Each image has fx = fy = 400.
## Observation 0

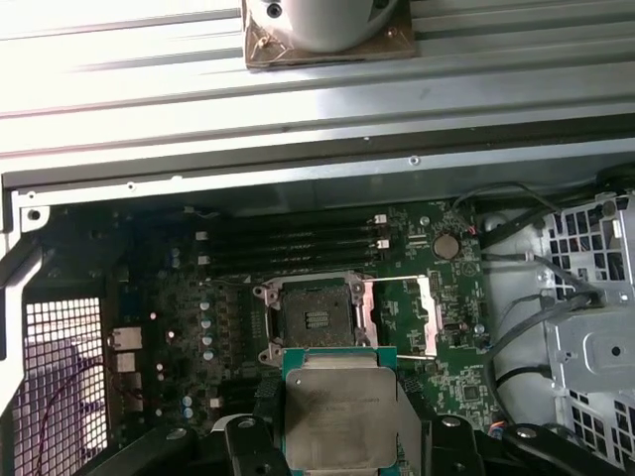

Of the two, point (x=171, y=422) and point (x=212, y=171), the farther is point (x=171, y=422).
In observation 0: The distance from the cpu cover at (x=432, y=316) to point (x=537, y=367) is 100 mm.
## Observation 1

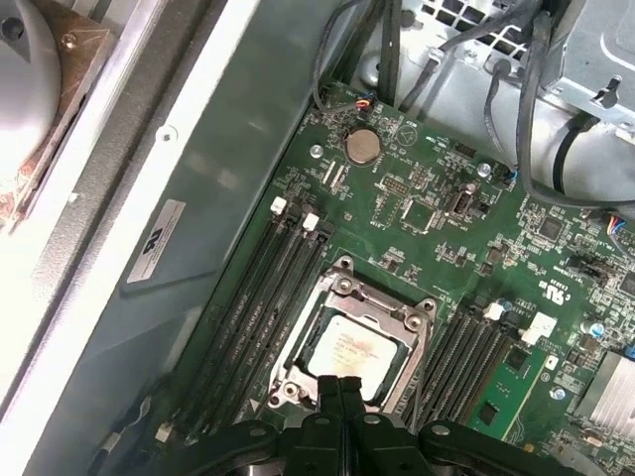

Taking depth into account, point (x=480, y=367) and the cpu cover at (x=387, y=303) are 69 mm apart.
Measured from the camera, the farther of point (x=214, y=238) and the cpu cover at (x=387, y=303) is the cpu cover at (x=387, y=303).
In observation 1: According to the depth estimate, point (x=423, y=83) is 249 mm from the camera.
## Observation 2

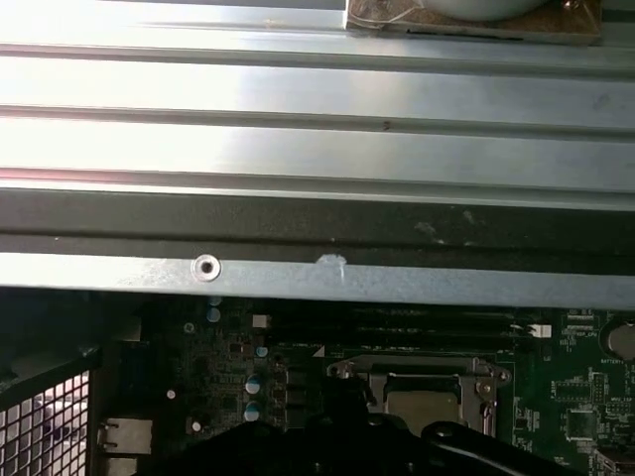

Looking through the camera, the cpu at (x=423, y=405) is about 210 mm away.
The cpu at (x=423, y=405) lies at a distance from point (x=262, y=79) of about 217 mm.
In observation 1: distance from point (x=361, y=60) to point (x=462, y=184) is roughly 101 mm
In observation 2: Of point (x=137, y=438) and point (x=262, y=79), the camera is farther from point (x=262, y=79).
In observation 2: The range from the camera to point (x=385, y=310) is 219 mm.
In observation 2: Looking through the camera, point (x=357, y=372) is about 216 mm away.
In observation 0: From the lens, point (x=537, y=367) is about 331 mm away.
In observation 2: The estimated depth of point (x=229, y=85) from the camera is 252 mm.
